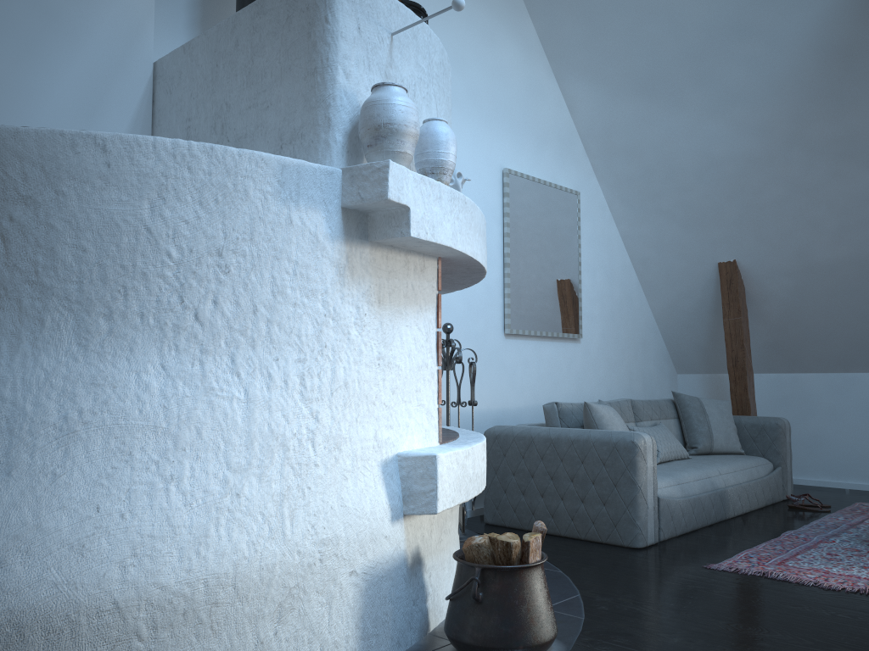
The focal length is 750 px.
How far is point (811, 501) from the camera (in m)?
5.294
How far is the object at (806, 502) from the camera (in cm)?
520.2
